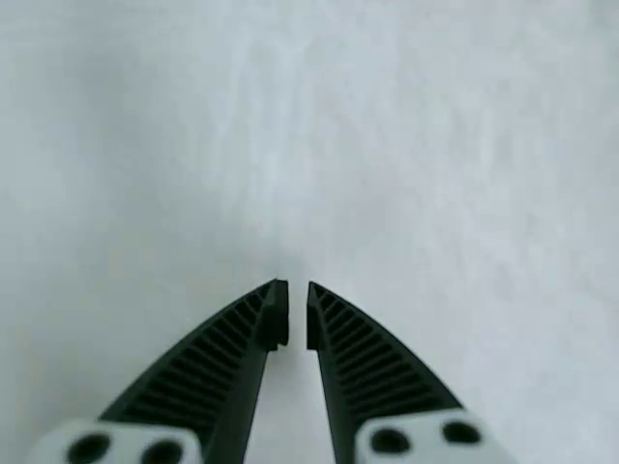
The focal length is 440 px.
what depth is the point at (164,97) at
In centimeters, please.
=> 15.5cm.
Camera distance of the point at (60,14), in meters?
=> 0.164m.
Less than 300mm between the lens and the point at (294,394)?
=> Yes.
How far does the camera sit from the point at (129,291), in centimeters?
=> 15.6cm.
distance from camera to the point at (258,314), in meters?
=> 0.115m.
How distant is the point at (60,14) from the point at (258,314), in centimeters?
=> 14.0cm.
